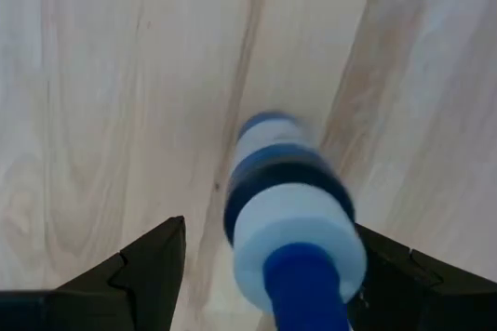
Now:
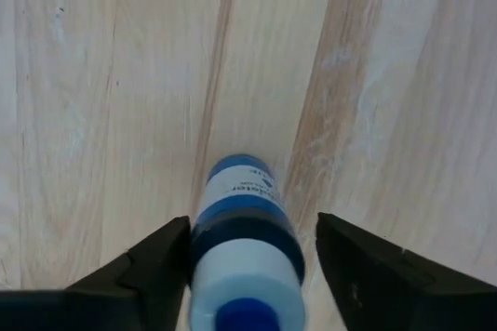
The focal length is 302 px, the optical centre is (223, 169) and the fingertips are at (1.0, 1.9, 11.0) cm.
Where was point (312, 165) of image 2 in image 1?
[352, 124]
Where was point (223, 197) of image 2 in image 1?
[256, 150]
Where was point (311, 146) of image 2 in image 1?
[353, 102]
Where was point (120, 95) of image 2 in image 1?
[150, 38]
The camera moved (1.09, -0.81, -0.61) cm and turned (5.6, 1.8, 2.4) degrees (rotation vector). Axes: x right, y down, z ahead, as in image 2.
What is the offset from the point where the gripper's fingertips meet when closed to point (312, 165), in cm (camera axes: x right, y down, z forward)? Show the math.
In image 1: (352, 124)
Lens distortion: small
With the camera's turn undone = (352, 124) rotated by (-5.6, -1.8, -2.4) degrees = (338, 149)
Shift in x = 338 - 312 = 26 px
Pixels from centre = 338 - 223 = 115 px
Depth = (focal length * move right - pixels from centre * move ahead) / shift = (302 * 1.09 - 115 * (-0.61)) / 26 = (329.18 - (-70.15)) / 26 = 399.33 / 26 = 15.4 cm
Right of the camera = (x - centre x) * depth / focal length = (312 - 223) * 15.4 / 302 = 4.5 cm
Down from the camera = (y - centre y) * depth / focal length = (165 - 169) * 15.4 / 302 = -0.2 cm
From the fingertips = (right, down, depth) - fingertips = (4.5, -0.2, 15.4) - (1.0, 1.9, 11.0) = (3.5, -2.1, 4.4) cm
Between the fingers? no
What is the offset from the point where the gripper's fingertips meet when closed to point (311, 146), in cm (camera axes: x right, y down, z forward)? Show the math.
In image 1: (353, 102)
Lens distortion: small
With the camera's turn undone = (353, 102) rotated by (-5.6, -1.8, -2.4) degrees = (338, 128)
Shift in x = 338 - 311 = 27 px
Pixels from centre = 338 - 223 = 115 px
Depth = (focal length * move right - pixels from centre * move ahead) / shift = (302 * 1.09 - 115 * (-0.61)) / 27 = (329.18 - (-70.15)) / 27 = 399.33 / 27 = 14.8 cm
Right of the camera = (x - centre x) * depth / focal length = (311 - 223) * 14.8 / 302 = 4.3 cm
Down from the camera = (y - centre y) * depth / focal length = (146 - 169) * 14.8 / 302 = -1.1 cm
From the fingertips = (right, down, depth) - fingertips = (4.3, -1.1, 14.8) - (1.0, 1.9, 11.0) = (3.3, -3.0, 3.8) cm
Between the fingers? no
